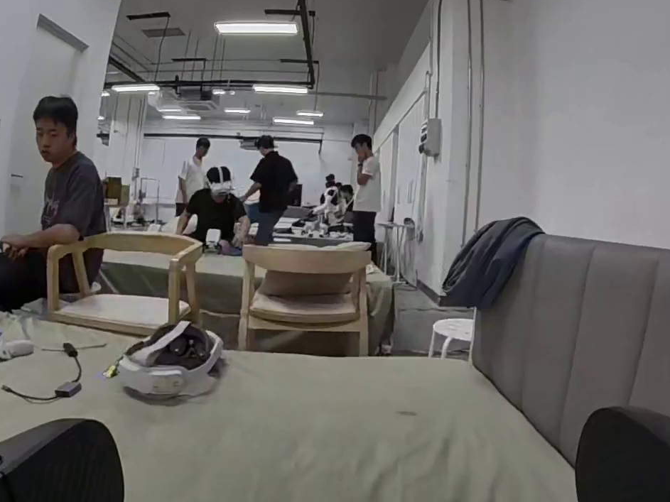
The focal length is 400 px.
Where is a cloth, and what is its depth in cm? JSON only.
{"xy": [496, 246], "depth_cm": 86.1}
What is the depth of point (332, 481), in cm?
51.9
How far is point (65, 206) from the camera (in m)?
1.36
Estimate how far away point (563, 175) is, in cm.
281.5
